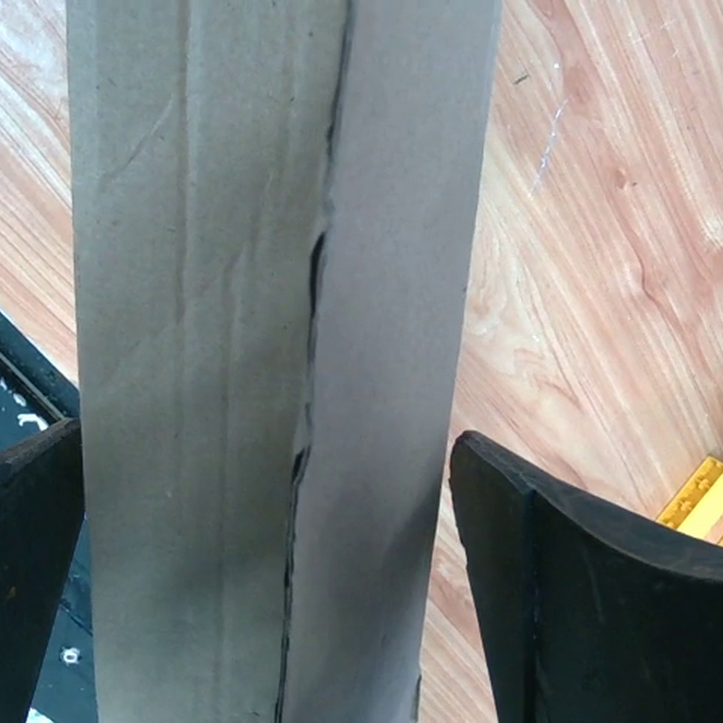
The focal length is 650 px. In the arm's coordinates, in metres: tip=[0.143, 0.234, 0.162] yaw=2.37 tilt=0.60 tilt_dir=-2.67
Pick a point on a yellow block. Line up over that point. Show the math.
Yellow block: at (714, 511)
Going straight down, the gripper lands at: (267, 435)
Gap right in the image ≈ 0.282 m
Gap up in the image ≈ -0.138 m
Image right, in the arm's axes = (cos(yaw), sin(yaw)) = (cos(2.37), sin(2.37)) = (-0.717, 0.697)
Image up, in the arm's axes = (-sin(yaw), cos(yaw)) = (-0.697, -0.717)
Move = gap right * image right + gap up * image up = 0.282 * (-0.717, 0.697) + (-0.138) * (-0.697, -0.717) = (-0.106, 0.295) m
Target = tip + move = (0.143, 0.234) + (-0.106, 0.295) = (0.037, 0.529) m
Length of the move = sqrt((-0.106)^2 + 0.295^2) = 0.313 m
Already lined up (within 0.02 m)? 0.313 >= 0.02, so no
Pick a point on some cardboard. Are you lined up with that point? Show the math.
Cardboard: at (279, 119)
Going straight down, the gripper lands at: (267, 435)
Gap right in the image ≈ -0.003 m
Gap up in the image ≈ 0.067 m
Image right, in the arm's axes = (cos(yaw), sin(yaw)) = (cos(2.37), sin(2.37)) = (-0.717, 0.697)
Image up, in the arm's axes = (-sin(yaw), cos(yaw)) = (-0.697, -0.717)
Move = gap right * image right + gap up * image up = -0.003 * (-0.717, 0.697) + 0.067 * (-0.697, -0.717) = (-0.045, -0.050) m
Target = tip + move = (0.143, 0.234) + (-0.045, -0.050) = (0.098, 0.184) m
Length of the move = sqrt((-0.045)^2 + (-0.050)^2) = 0.067 m
Lined up (within 0.02 m)? 0.067 >= 0.02, so no
